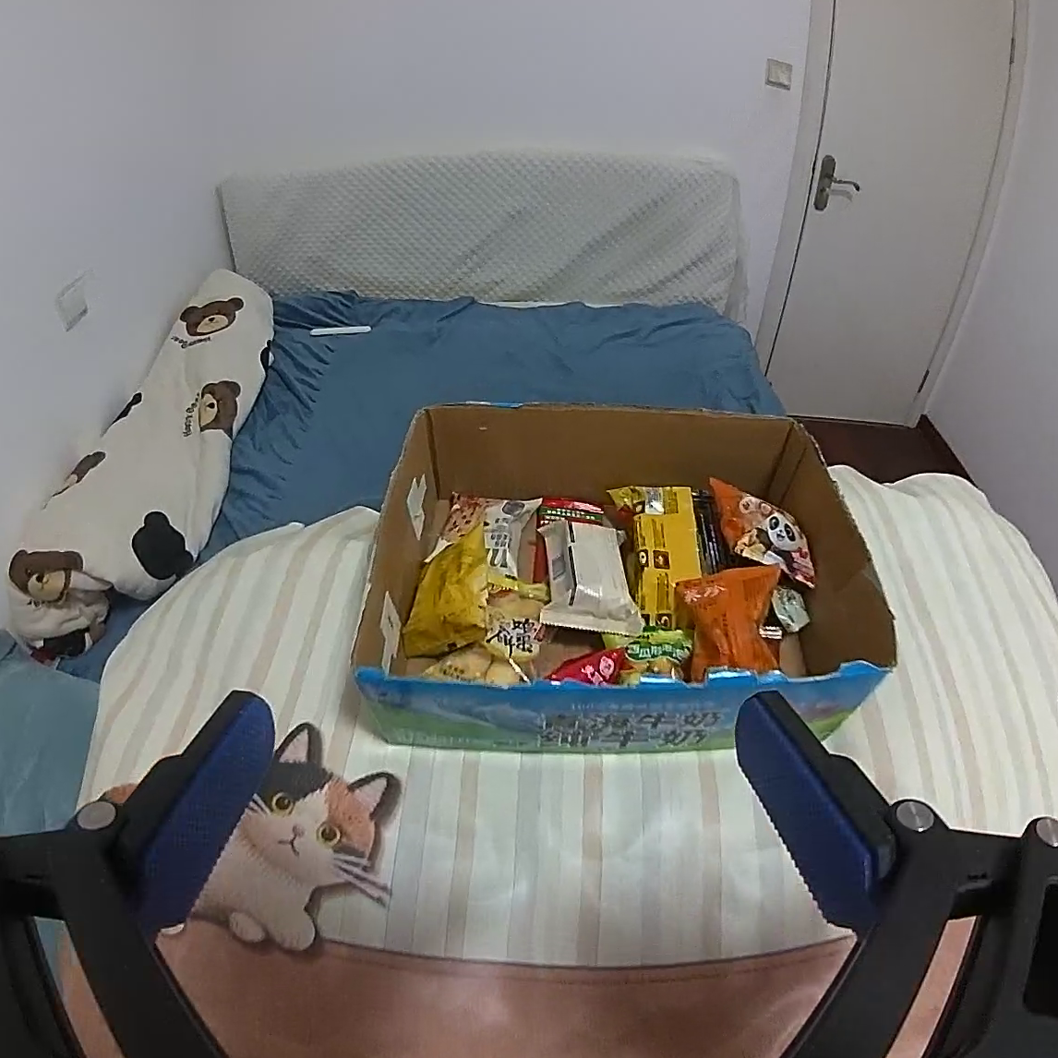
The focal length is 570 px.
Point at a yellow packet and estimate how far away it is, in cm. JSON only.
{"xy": [449, 612], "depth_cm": 38.0}
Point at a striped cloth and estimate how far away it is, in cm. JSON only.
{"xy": [525, 858], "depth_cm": 32.1}
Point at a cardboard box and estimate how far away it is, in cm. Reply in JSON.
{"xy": [459, 450], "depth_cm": 48.7}
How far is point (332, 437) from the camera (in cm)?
117.1
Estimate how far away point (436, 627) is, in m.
0.39
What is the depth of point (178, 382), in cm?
110.6
